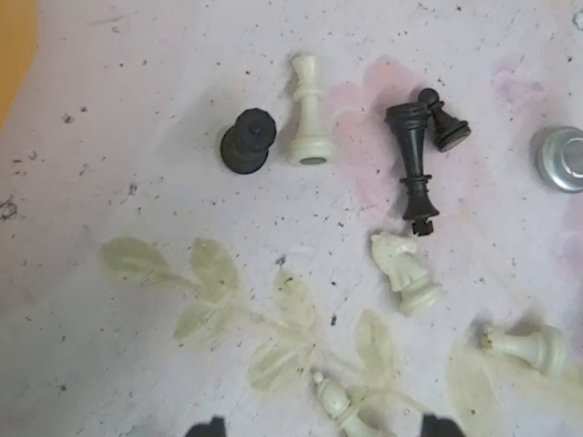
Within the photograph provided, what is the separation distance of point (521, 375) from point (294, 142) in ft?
0.402

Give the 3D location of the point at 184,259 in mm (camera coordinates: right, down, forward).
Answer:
(-39, 13, 217)

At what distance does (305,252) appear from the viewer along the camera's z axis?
22.0 cm

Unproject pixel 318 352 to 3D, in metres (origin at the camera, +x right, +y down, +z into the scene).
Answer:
(0.011, 0.045, 0.219)

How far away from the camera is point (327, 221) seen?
0.221 meters

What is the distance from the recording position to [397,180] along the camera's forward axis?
224 mm

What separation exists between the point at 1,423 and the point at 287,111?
143mm

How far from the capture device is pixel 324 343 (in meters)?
0.220

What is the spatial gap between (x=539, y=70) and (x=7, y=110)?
0.214 meters

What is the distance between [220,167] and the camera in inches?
8.64

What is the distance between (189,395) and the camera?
0.216 m

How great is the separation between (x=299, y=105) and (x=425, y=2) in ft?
0.227

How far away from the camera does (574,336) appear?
227mm

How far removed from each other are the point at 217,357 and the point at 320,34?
12.3cm

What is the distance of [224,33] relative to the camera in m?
0.221

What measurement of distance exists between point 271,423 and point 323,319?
39 millimetres

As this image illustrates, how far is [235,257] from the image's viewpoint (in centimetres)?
21.8

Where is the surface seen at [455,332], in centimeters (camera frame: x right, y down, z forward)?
(6.4, 4.0, 22.4)
